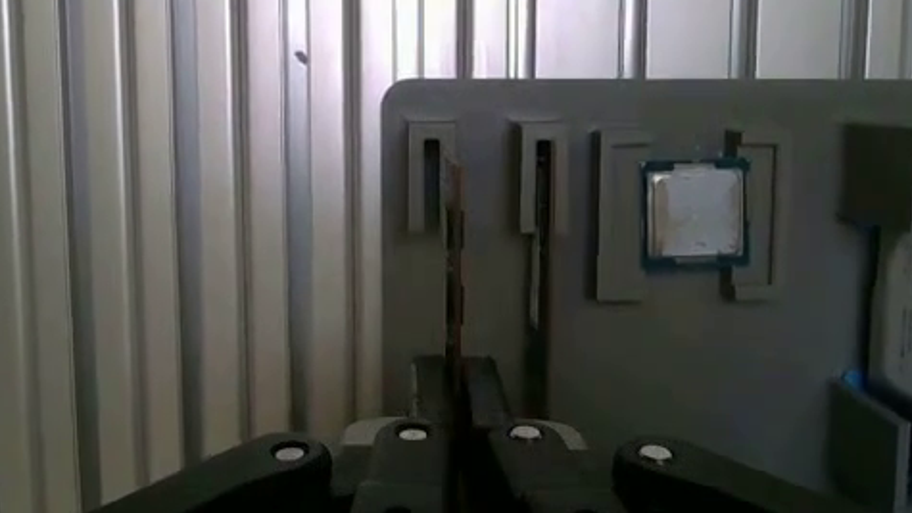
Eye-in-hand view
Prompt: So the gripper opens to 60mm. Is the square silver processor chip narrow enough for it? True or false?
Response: True.

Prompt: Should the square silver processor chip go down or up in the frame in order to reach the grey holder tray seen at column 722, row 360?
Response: Down.

